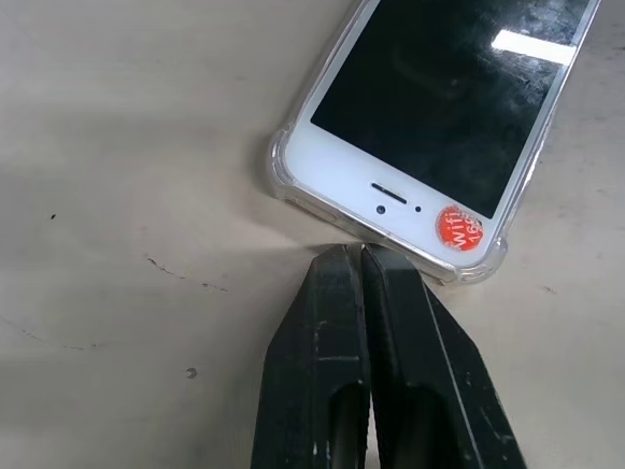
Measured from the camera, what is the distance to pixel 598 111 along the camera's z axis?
0.388ft

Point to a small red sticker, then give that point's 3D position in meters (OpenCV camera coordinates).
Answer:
(459, 227), at (0.035, -0.002, 0.101)

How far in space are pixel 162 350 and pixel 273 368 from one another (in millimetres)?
40

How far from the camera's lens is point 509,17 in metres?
0.12

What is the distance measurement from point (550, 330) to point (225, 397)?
0.257ft

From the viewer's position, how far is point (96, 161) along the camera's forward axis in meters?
0.10

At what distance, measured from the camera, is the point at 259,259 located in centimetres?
10.0

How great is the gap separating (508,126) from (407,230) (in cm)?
4.0

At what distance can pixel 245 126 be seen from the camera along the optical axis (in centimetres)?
10.8

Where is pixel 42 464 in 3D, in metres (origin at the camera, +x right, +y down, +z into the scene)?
(-0.054, 0.046, 0.084)

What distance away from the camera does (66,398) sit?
88mm

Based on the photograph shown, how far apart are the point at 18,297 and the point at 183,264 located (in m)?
0.04

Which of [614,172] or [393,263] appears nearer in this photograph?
[393,263]

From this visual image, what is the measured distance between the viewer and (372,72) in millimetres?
108

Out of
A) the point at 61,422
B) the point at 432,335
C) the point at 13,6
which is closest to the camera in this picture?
the point at 432,335

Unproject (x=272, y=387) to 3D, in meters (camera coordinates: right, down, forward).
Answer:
(-0.006, 0.022, 0.060)

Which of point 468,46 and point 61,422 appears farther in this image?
point 468,46

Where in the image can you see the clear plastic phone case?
(279, 162)

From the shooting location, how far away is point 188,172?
104 millimetres
